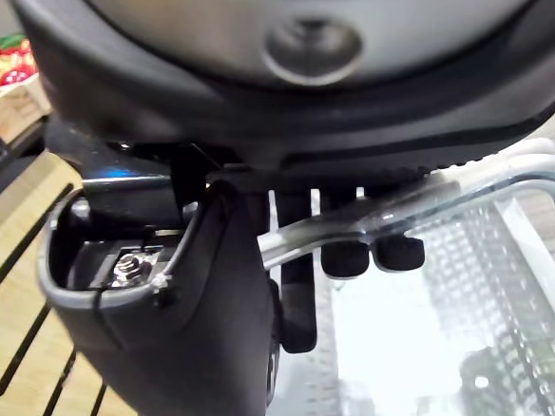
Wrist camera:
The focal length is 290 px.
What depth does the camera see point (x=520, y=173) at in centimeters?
9.5 centimetres

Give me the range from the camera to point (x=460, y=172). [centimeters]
9.8 centimetres

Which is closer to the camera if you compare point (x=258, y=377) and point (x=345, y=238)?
point (x=258, y=377)

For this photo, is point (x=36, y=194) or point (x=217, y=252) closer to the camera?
point (x=217, y=252)

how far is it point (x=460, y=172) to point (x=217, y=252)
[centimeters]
8.7 centimetres

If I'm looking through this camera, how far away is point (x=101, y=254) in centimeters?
6.3 centimetres

